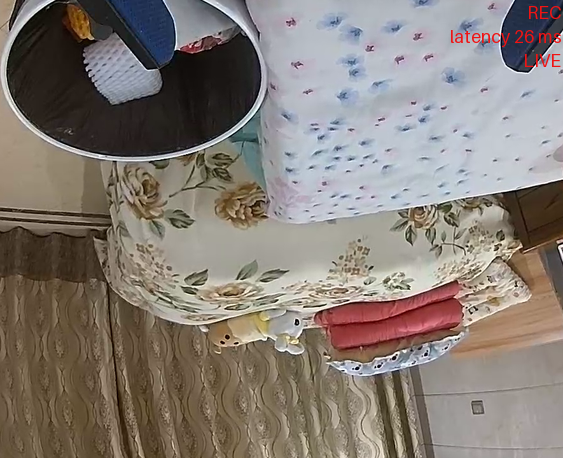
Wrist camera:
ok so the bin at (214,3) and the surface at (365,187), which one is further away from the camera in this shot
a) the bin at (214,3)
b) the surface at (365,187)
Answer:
b
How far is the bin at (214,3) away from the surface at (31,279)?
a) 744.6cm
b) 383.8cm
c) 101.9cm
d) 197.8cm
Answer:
d
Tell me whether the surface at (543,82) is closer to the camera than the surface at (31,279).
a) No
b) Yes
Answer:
b
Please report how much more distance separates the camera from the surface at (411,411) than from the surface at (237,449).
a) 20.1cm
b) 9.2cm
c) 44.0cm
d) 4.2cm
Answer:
c
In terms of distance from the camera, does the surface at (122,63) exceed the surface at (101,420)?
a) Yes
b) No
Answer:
b
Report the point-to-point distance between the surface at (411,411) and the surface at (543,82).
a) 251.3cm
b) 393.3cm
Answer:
a
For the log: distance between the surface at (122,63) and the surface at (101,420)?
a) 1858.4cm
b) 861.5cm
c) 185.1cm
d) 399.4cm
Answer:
c
